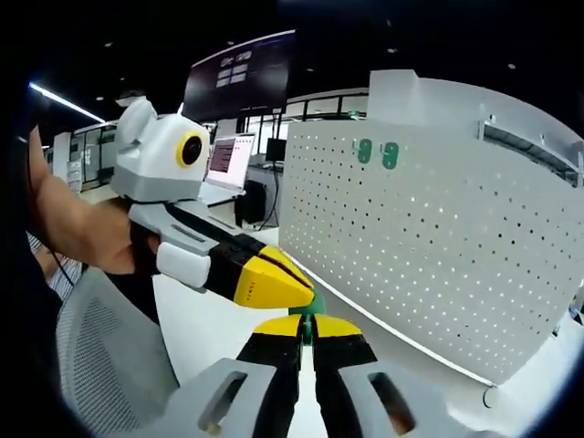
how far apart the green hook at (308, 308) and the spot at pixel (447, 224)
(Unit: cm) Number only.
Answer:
24.0
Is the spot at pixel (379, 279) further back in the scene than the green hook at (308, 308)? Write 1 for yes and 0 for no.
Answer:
1
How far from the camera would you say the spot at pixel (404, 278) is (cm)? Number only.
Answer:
29.3
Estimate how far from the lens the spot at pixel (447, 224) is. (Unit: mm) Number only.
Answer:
226
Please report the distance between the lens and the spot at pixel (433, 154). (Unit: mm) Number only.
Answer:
223
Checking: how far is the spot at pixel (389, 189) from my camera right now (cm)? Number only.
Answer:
29.4
